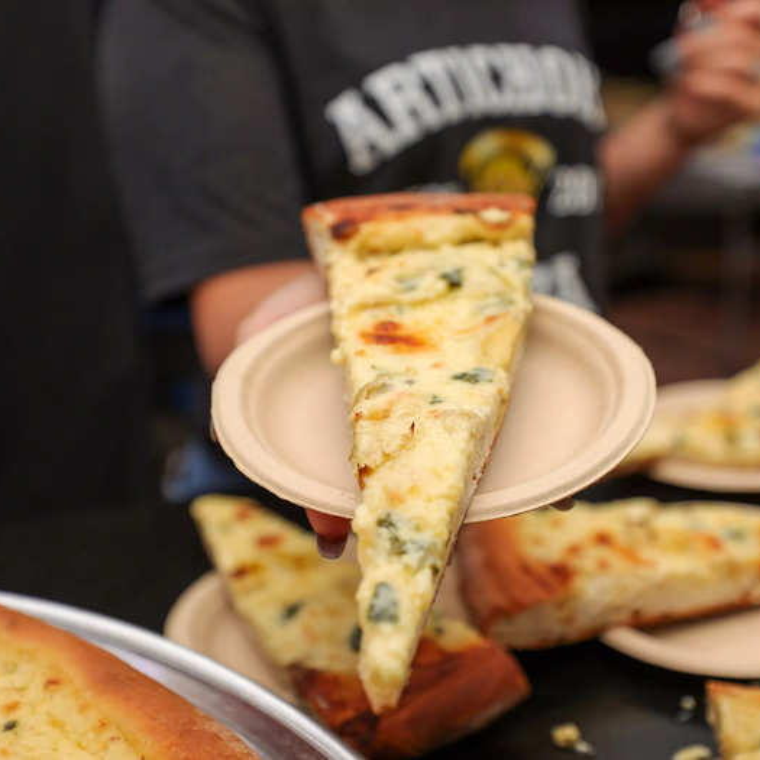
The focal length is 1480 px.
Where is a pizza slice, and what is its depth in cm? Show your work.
Location: (420, 385)
Edges: (390, 707), (437, 194)
Apparent span = sqrt((437 - 390)^2 + (707 - 194)^2) = 515 px
True span ≈ 19.5 cm
Distance from the camera = focal length * true span / apparent span = 1480 * 19.5 / 515 = 56.0 cm
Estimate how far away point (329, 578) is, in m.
0.701
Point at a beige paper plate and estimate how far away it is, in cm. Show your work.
Location: (530, 448)
Edges: (213, 417), (652, 404)
Apparent span = sqrt((652 - 213)^2 + (417 - 404)^2) = 439 px
True span ≈ 16.5 cm
Distance from the camera = focal length * true span / apparent span = 1480 * 16.5 / 439 = 55.6 cm
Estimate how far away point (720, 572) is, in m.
0.699
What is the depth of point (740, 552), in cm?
71.2
